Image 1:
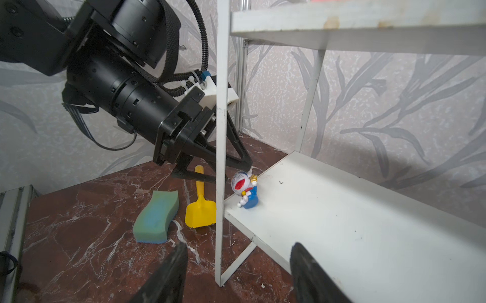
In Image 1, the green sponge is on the left.
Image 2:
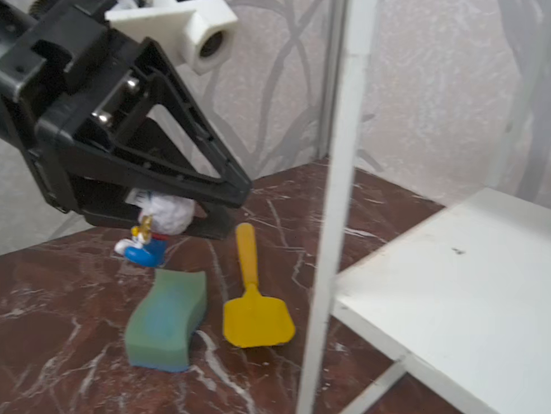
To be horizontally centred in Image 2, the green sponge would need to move right.
